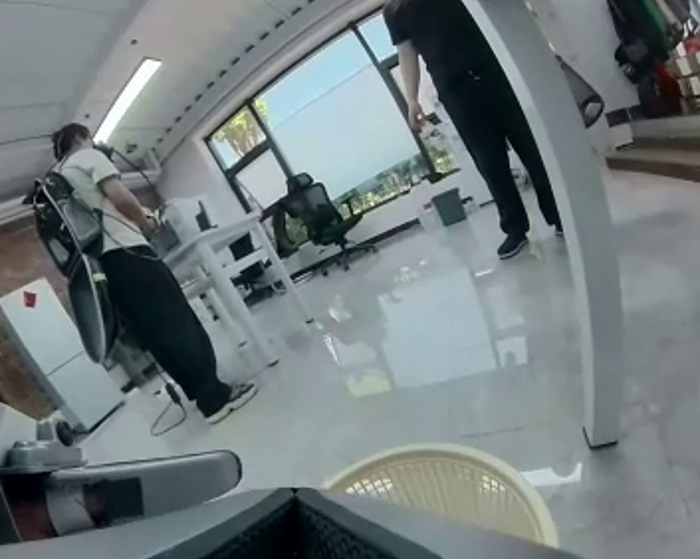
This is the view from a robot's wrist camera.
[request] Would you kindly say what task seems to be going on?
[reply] Someone working at a table, though the exact task is unclear.
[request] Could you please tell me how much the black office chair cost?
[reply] Sorry, the photo can't show that.
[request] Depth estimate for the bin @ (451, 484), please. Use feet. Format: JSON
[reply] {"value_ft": 0.9}
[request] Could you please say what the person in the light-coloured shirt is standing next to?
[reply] A white table.
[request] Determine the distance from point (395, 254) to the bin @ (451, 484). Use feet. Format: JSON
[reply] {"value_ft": 8.3}
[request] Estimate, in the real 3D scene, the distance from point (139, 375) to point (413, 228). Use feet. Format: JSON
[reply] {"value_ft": 12.1}
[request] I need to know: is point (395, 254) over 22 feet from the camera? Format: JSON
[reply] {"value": false}
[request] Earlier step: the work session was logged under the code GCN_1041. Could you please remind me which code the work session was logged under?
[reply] The work session was logged under the code GCN_1041.
